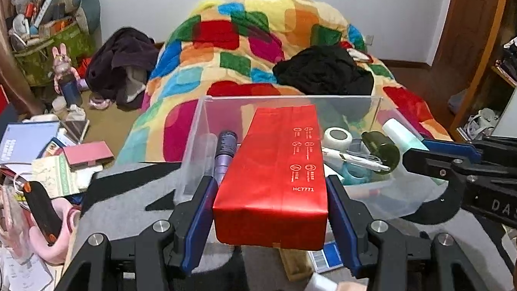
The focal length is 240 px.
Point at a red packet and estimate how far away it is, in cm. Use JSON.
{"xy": [270, 201], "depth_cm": 9.6}
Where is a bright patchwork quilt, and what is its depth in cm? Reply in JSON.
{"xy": [225, 51], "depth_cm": 70.7}
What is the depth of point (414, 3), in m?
1.677
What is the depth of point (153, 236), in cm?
6.6
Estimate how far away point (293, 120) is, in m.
0.177
